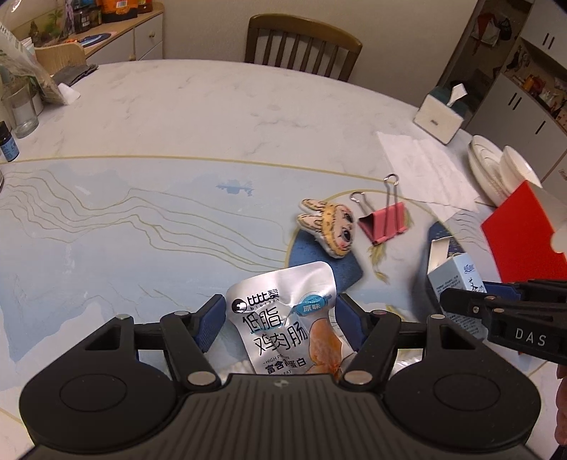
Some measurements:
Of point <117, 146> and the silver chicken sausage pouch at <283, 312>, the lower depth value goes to the silver chicken sausage pouch at <283, 312>.
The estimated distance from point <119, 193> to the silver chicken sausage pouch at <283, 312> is 20.4 cm.
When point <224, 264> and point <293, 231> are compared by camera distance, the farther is point <293, 231>.
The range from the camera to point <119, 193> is 23.2 cm.
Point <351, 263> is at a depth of 24.3 cm.
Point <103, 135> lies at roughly 27.5 cm from the camera.
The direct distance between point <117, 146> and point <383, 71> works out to 121.0 cm.
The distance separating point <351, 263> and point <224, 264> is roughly 11.6 cm.
